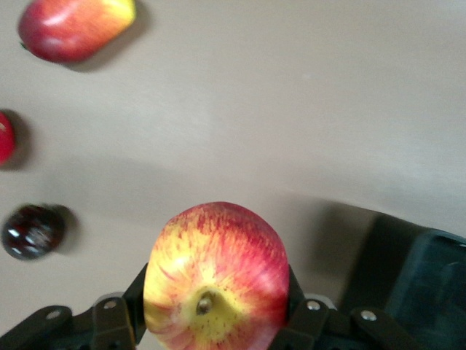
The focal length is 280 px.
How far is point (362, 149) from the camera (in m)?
0.31
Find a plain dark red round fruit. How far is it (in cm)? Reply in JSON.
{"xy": [33, 231], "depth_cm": 30.1}
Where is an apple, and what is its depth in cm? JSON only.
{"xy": [217, 280], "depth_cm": 11.2}
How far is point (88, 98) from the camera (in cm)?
33.0
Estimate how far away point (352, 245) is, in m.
0.32
